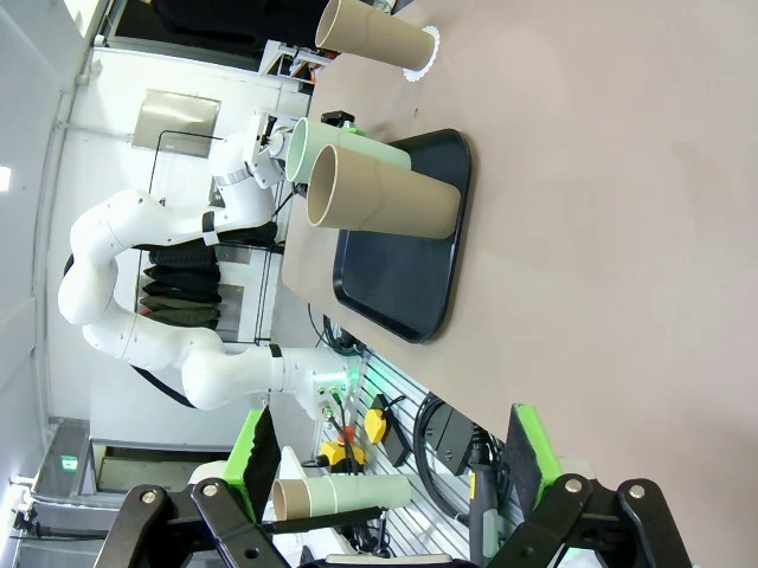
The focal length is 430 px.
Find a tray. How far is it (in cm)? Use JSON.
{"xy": [393, 278], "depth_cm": 59.7}
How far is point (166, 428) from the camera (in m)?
4.09
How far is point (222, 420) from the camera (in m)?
4.34
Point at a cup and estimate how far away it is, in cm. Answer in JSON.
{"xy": [359, 192], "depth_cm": 40.2}
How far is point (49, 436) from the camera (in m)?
3.32
